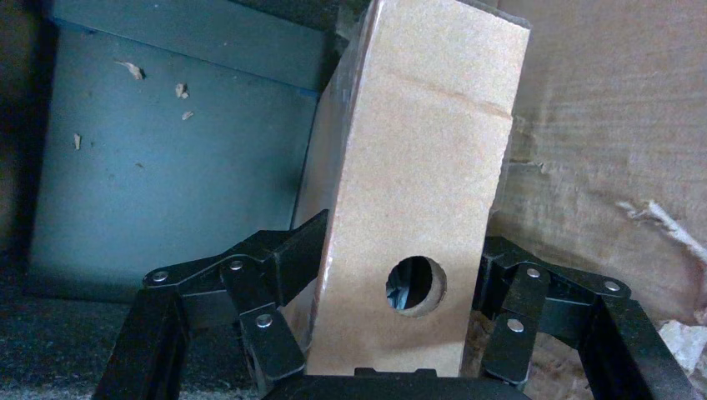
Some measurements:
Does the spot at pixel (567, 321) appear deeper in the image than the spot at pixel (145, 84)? no
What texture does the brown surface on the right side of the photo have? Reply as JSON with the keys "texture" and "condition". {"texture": "faint ridges like corrugated cardboard", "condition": "torn in places"}
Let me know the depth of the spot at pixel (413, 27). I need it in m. 0.115 metres
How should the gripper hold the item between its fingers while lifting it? Grip it evenly on both sides with just enough force to keep it from slipping, so its sides aren't crushed.
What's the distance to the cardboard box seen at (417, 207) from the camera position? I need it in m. 0.119 metres
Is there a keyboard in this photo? No, there is no keyboard in view.
